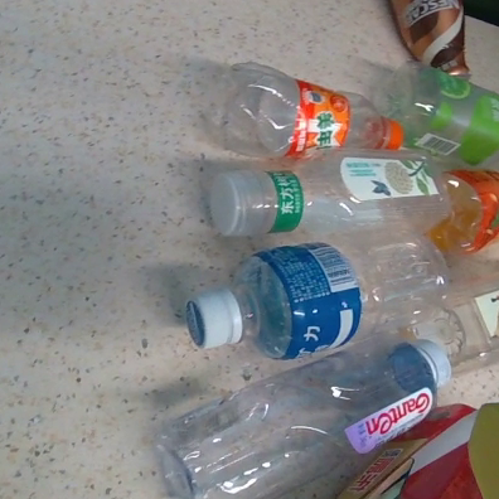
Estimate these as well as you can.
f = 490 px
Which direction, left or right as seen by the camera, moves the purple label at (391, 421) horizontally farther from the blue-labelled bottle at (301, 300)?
Right
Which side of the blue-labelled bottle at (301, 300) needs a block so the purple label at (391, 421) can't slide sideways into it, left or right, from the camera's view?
Right
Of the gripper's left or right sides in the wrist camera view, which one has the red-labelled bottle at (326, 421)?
Right
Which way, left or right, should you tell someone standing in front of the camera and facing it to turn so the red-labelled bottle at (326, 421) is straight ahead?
Left
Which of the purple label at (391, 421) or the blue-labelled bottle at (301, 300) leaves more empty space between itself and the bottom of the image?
The blue-labelled bottle
